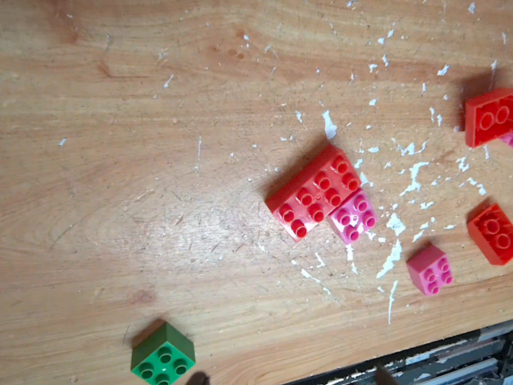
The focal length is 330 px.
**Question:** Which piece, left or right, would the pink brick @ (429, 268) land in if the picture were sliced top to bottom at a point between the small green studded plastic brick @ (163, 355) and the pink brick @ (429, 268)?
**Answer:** right

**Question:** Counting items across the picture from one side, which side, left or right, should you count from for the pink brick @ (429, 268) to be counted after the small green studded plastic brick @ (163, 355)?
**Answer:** left

